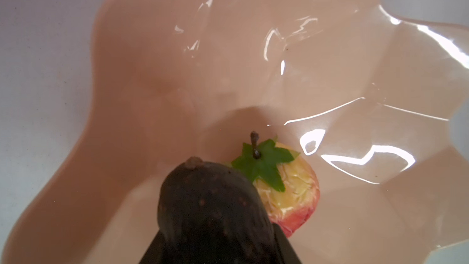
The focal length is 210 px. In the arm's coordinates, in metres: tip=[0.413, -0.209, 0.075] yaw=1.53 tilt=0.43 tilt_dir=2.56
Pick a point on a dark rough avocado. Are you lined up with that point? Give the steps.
Dark rough avocado: pixel (215, 257)
Going straight down, the gripper lands at: (190, 186)
Error right in the picture ≈ -0.006 m (as if seen from straight overhead; perspective puts the point's pixel right of the landing spot)
Error up in the picture ≈ 0.016 m (as if seen from straight overhead; perspective puts the point's pixel below the landing spot)
Picture right, in the arm's axes = (cos(yaw), sin(yaw)) = (cos(1.53), sin(1.53)) = (0.041, 0.999)
Picture up, in the arm's axes = (-sin(yaw), cos(yaw)) = (-0.999, 0.041)
Move = error right × picture right + error up × picture up = -0.006 × (0.041, 0.999) + 0.016 × (-0.999, 0.041) = (-0.016, -0.005) m
New position = tip + move = (0.413, -0.209) + (-0.016, -0.005) = (0.397, -0.214) m
Distance to move = √((-0.016)² + (-0.005)²) = 0.017 m
Lined up (within 0.02 m)? 0.017 < 0.02, so yes
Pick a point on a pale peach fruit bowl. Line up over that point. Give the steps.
Pale peach fruit bowl: pixel (280, 53)
Going straight down, the gripper lands at: (190, 186)
Error right in the picture ≈ 0.049 m
Error up in the picture ≈ 0.085 m
Picture right, in the arm's axes = (cos(yaw), sin(yaw)) = (cos(1.53), sin(1.53)) = (0.041, 0.999)
Picture up, in the arm's axes = (-sin(yaw), cos(yaw)) = (-0.999, 0.041)
Move = error right × picture right + error up × picture up = 0.049 × (0.041, 0.999) + 0.085 × (-0.999, 0.041) = (-0.083, 0.052) m
New position = tip + move = (0.413, -0.209) + (-0.083, 0.052) = (0.330, -0.157) m
Distance to move = √((-0.083)² + 0.052²) = 0.098 m
Lined up before moving (within 0.02 m)? 0.098 ≥ 0.02, so no
